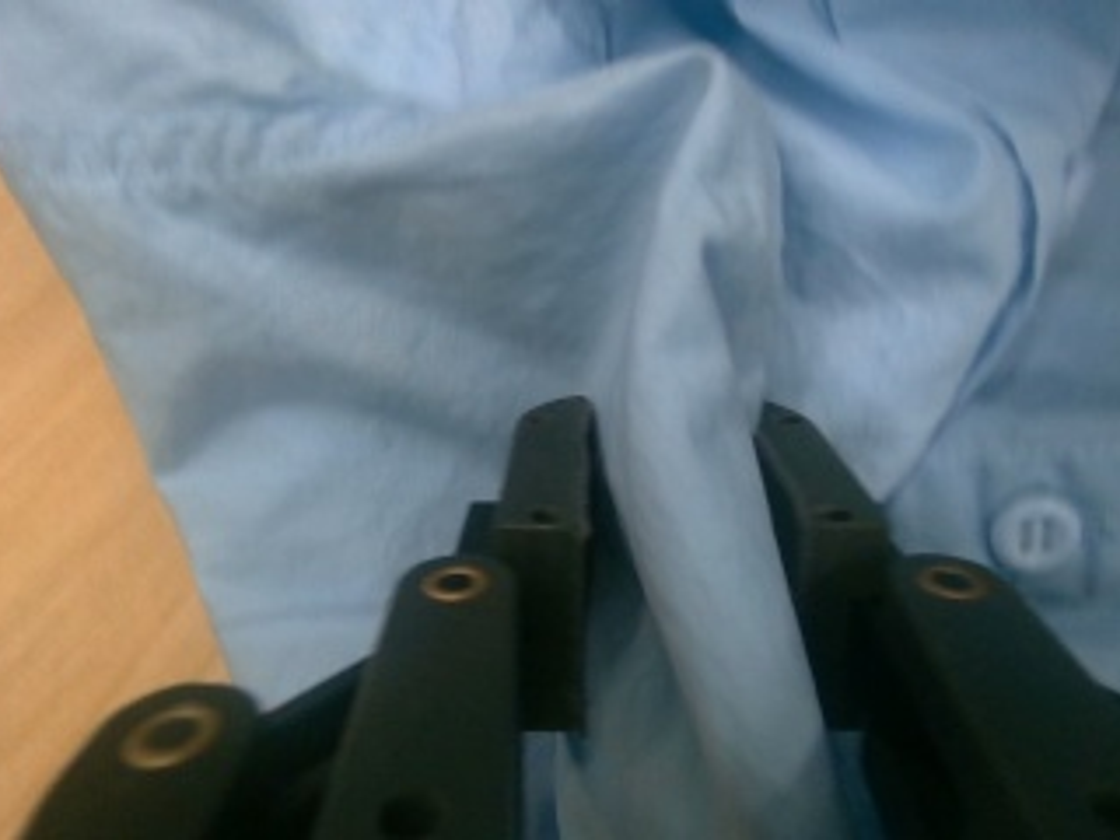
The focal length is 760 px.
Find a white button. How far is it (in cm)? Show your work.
Location: (1037, 526)
Endpoints: (992, 533), (1079, 533)
Apparent size = 1079 − 992 = 87 px
True size ≈ 1.1 cm
Distance from the camera = focal length × true size / apparent size = 760 × 1.1 / 87 = 9.6 cm
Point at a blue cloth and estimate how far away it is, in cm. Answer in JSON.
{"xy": [929, 218], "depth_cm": 10.6}
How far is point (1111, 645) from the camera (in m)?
0.09
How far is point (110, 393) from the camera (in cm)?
14.9
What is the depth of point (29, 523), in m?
0.14
